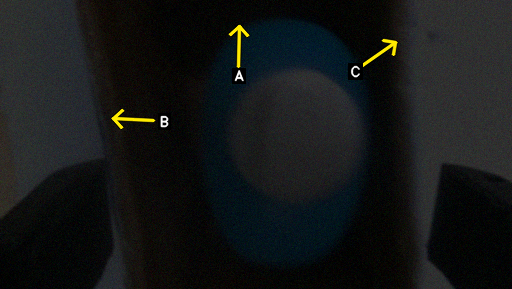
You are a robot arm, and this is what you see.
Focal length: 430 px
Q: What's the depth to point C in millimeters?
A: 140
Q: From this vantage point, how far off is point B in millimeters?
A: 132
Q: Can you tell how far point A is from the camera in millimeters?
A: 287
